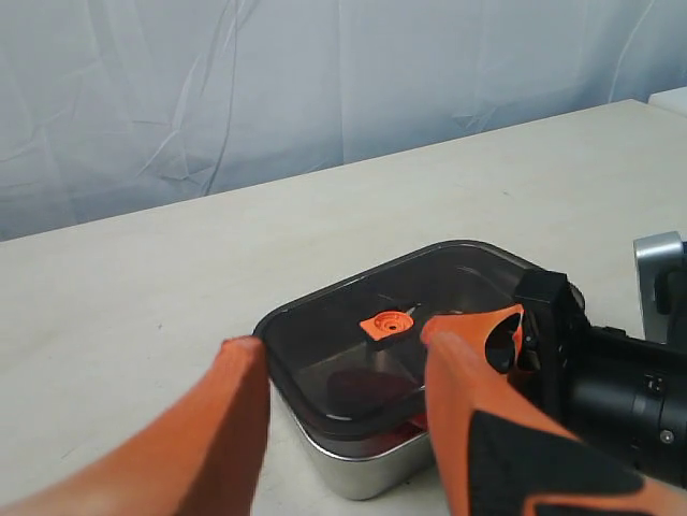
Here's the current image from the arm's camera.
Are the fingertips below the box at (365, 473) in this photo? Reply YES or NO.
NO
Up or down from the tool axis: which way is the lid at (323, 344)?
Down
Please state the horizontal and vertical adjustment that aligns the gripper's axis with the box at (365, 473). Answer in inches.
Right 0.5 in; down 7.2 in
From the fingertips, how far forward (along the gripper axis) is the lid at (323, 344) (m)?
0.260 m
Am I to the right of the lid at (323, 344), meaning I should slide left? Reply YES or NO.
YES
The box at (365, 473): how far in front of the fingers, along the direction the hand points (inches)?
6.1 in
